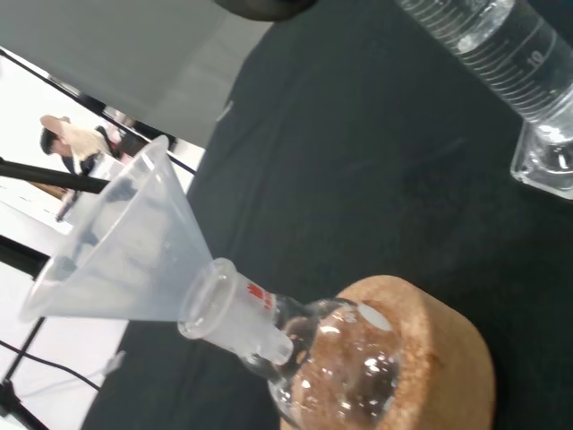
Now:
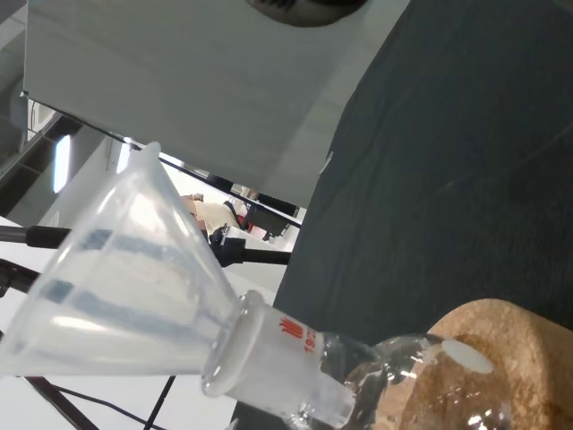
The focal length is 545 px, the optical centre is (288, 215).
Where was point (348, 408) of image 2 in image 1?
[288, 350]
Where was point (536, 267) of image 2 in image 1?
[420, 250]
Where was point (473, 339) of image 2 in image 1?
[376, 304]
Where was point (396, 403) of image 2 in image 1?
[322, 348]
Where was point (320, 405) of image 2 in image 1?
[270, 348]
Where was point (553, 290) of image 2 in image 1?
[431, 270]
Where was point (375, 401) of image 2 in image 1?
[307, 346]
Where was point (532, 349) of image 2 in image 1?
[420, 317]
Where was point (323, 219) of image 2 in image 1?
[223, 170]
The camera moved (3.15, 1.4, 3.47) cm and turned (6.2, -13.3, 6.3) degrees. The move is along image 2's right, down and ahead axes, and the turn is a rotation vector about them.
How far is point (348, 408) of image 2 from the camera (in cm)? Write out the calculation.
In image 1: (288, 350)
Lens distortion: small
Corrected for the turn = (288, 350) rotated by (-6.2, 13.3, -6.3) degrees = (438, 412)
Shift in x = 438 − 348 = 90 px
Pixels from centre = 438 − 288 = 150 px
Depth = (focal length × move right − pixels from centre × move ahead) / shift = (545 × 3.15 − 150 × 3.47) / 90 = (1716.75 − 520.5) / 90 = 1196.25 / 90 = 13.3 cm
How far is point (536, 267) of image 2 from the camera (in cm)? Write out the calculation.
In image 1: (420, 250)
Lens distortion: small
Corrected for the turn = (420, 250) rotated by (-6.2, 13.3, -6.3) degrees = (574, 292)
Shift in x = 574 − 536 = 38 px
Pixels from centre = 574 − 288 = 286 px
Depth = (focal length × move right − pixels from centre × move ahead) / shift = (545 × 3.15 − 286 × 3.47) / 38 = (1716.75 − 992.42) / 38 = 724.33 / 38 = 19.1 cm
